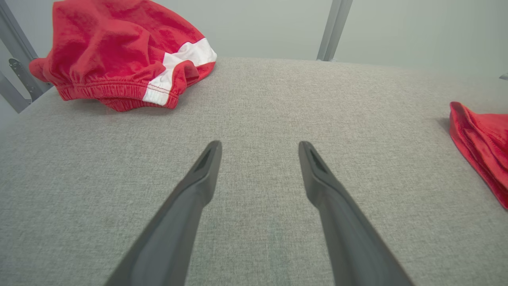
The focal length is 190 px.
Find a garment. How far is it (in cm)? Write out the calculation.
Position in the image: (131, 54)
Opposite edges: (48, 55), (216, 55)
Size in the image = 216 - 48 = 168 px
Physical size ≈ 19.1 cm
Depth = focal length * physical size / size in the image = 190 * 19.1 / 168 = 21.6 cm
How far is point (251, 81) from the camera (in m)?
0.279
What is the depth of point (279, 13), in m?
0.620
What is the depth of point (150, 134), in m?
0.195
